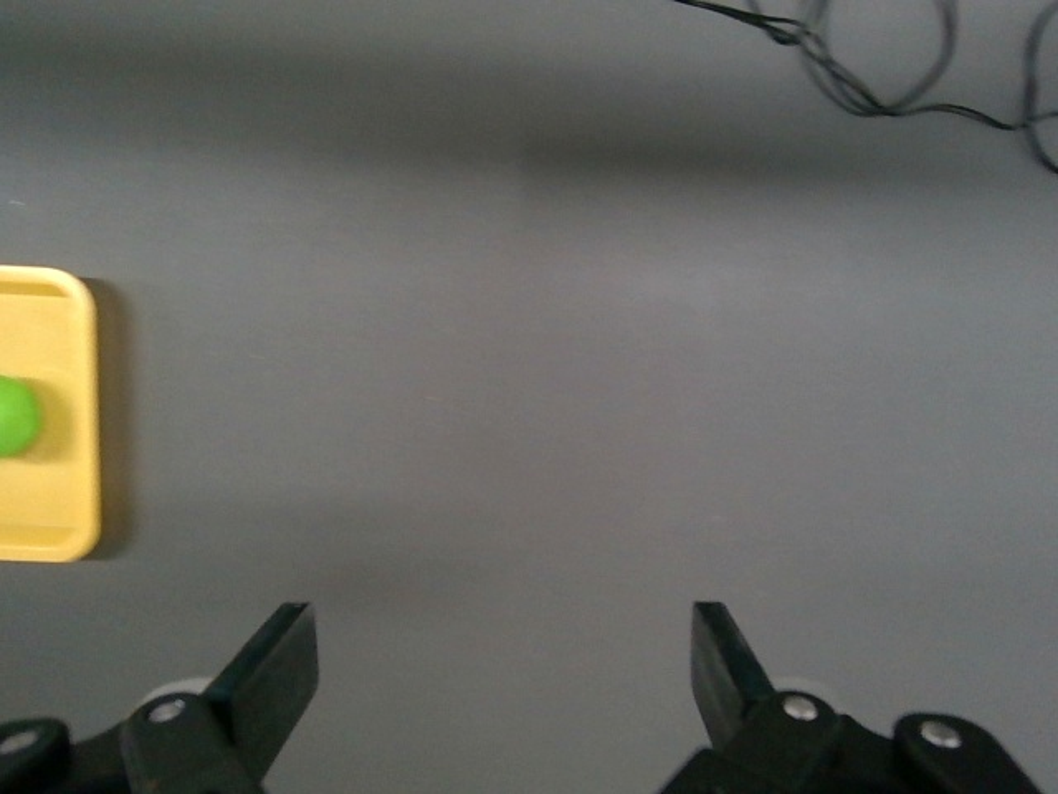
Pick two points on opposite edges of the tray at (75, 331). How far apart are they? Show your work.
Physical size: about 26.2 cm
Edges: (51, 268), (51, 561)
Size in pixels = 561 - 268 = 293 px
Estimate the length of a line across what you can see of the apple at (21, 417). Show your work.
Physical size: about 6.4 cm
Edges: (21, 381), (21, 452)
Size in pixels = 452 - 381 = 71 px
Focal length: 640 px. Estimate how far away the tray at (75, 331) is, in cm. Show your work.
Depth = focal length * physical size / size in pixels = 640 * 26.2 / 293 = 57.2 cm
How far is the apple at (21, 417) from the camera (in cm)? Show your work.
Depth = focal length * physical size / size in pixels = 640 * 6.4 / 71 = 57.7 cm
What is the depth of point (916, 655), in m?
0.628
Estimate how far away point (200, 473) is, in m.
0.600
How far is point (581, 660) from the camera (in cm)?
62.3
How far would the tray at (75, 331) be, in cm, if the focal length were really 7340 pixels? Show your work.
Depth = focal length * physical size / size in pixels = 7340 * 26.2 / 293 = 656.3 cm
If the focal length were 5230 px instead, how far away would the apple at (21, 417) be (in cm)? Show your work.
Depth = focal length * physical size / size in pixels = 5230 * 6.4 / 71 = 471.4 cm
